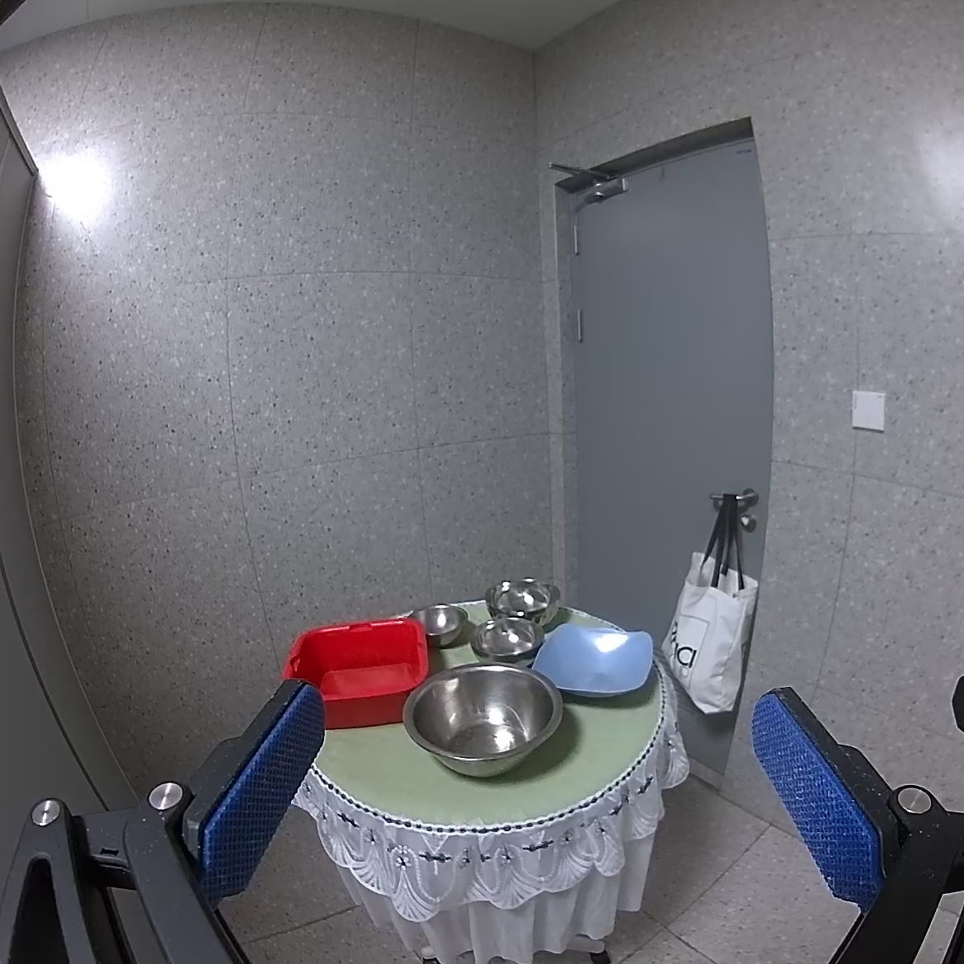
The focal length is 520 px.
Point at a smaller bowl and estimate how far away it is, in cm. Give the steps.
Position in the image: (504, 640)
Opposite edges: (472, 634), (540, 645)
Apparent span = √((540 − 472)² + (645 − 634)²) = 69 px
Physical span ≈ 13.2 cm
Depth = focal length × physical span ÷ apparent span = 520 × 13.2 ÷ 69 = 99.5 cm
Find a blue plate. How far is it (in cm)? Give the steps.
Position in the image: (596, 662)
Opposite edges: (535, 656), (651, 666)
Apparent span = √((651 − 535)² + (666 − 656)²) = 116 px
Physical span ≈ 21.0 cm
Depth = focal length × physical span ÷ apparent span = 520 × 21.0 ÷ 116 = 94.1 cm
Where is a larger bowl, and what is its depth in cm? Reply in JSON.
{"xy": [482, 718], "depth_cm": 80.9}
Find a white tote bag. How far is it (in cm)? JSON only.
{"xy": [715, 610], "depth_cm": 152.1}
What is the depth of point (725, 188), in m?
1.252
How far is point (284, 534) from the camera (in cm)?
153.3
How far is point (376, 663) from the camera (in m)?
0.963
